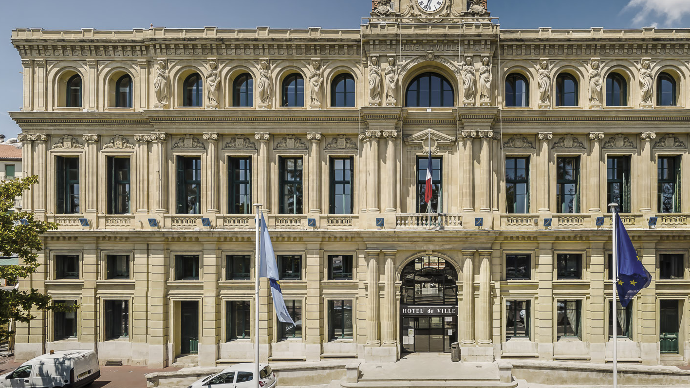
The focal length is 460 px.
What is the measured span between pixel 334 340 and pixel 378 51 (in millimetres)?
18614

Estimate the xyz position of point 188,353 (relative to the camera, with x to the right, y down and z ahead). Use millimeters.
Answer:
(-9608, 10182, 32918)

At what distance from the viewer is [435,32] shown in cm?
2824

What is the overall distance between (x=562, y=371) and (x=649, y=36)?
21.4 m

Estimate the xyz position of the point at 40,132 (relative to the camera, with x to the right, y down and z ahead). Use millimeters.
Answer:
(-19254, -4204, 34286)

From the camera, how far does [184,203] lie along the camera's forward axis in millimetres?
32956

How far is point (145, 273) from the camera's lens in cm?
3272

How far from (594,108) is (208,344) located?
28.6 m

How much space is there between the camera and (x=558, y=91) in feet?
93.6

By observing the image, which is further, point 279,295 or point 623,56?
point 623,56

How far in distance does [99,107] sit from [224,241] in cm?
1220

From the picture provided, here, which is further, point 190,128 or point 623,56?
point 190,128

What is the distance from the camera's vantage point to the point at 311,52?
3064 centimetres

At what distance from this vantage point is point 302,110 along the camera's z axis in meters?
30.3

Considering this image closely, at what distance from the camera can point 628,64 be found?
27.0 metres

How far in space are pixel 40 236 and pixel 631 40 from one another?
39611mm

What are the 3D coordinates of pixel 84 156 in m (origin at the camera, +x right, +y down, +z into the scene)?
(-16.43, -2.64, 33.87)

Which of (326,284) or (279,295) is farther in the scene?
(326,284)

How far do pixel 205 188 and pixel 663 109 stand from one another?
2988cm

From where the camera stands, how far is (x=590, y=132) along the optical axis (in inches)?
1068

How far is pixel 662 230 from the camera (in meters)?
25.9
